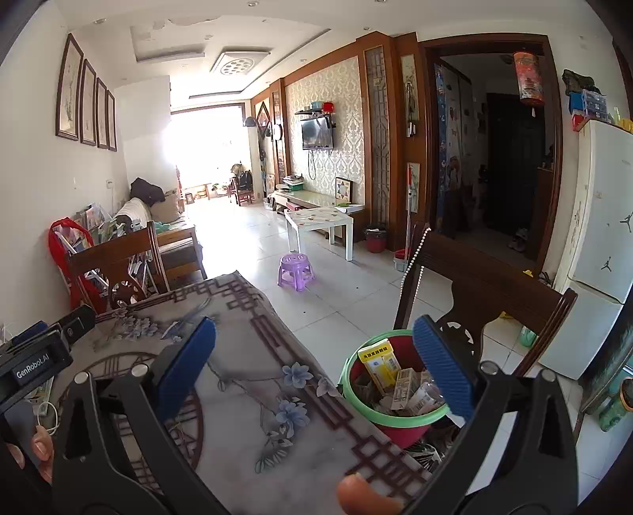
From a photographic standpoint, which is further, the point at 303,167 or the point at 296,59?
the point at 303,167

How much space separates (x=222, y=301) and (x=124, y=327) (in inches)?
12.85

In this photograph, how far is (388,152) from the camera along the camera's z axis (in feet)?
7.277

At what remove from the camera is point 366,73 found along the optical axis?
6.734 feet

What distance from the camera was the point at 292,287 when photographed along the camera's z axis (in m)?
2.044

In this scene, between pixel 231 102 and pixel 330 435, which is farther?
pixel 231 102

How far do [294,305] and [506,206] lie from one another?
3403 millimetres

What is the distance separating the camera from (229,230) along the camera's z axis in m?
3.517

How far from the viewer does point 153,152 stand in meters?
2.833

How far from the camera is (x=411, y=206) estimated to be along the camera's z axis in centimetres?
219.1

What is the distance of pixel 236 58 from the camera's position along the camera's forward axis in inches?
90.71

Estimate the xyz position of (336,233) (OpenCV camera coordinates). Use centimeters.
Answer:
(25.5, -17.1, 285.0)

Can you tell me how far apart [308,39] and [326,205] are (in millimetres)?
2137

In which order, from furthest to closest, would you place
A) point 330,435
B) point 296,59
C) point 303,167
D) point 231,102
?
point 231,102
point 303,167
point 296,59
point 330,435

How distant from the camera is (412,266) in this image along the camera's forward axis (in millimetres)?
565

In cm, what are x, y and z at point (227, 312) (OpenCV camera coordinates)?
(-23.2, 16.9, 60.3)

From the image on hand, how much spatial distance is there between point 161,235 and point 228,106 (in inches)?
159.25

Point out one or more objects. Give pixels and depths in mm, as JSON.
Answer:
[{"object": "dark wooden chair", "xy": [483, 285], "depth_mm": 408}, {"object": "yellow box", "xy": [380, 363], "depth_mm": 463}, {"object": "purple stool", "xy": [296, 271], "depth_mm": 1999}]
